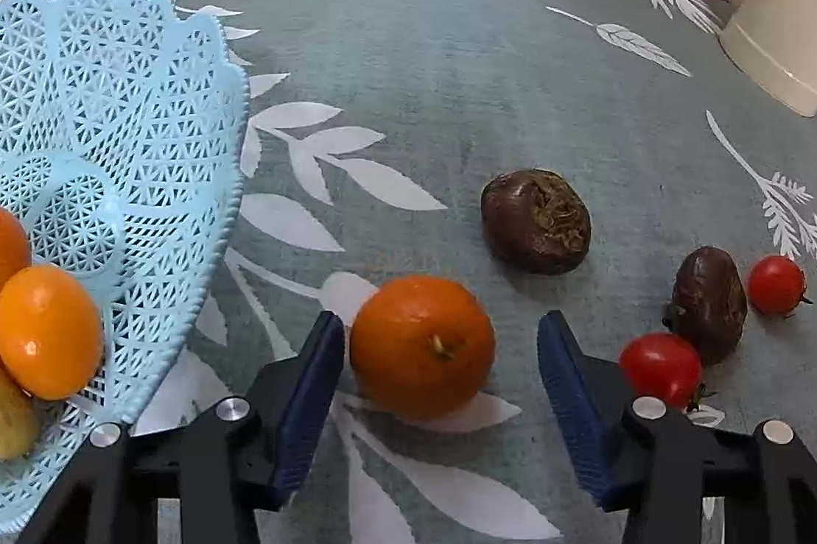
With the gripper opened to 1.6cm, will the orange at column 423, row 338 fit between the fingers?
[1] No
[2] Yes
1

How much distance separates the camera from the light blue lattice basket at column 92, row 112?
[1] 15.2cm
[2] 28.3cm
1

